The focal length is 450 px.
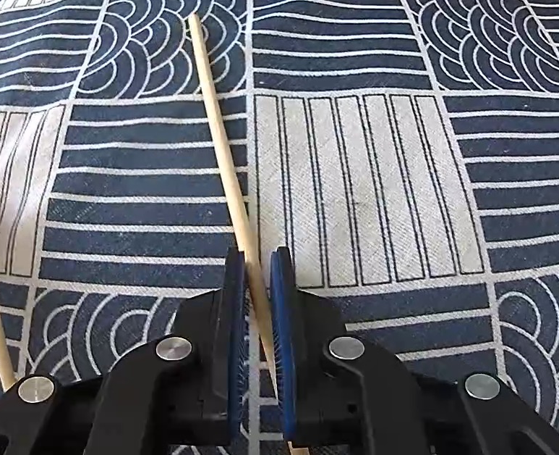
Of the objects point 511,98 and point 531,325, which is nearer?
point 531,325

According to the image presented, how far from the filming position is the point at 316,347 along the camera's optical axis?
85 millimetres

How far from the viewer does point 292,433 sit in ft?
0.229

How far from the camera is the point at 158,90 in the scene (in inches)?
6.52

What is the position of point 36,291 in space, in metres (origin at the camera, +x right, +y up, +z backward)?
(-0.080, -0.024, -0.132)

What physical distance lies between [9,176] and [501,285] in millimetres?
181

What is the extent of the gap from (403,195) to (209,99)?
0.080 metres

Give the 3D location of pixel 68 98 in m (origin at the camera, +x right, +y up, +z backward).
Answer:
(-0.088, 0.051, -0.164)

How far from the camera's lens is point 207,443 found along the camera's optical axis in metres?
0.070

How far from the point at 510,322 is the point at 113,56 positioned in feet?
0.611

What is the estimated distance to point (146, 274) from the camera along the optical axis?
0.444ft

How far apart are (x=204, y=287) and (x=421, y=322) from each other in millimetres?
66

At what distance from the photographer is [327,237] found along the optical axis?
140 millimetres

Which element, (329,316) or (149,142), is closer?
(329,316)

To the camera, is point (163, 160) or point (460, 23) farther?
point (460, 23)

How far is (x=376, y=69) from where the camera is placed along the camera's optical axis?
0.167 m

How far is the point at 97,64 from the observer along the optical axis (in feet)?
0.565
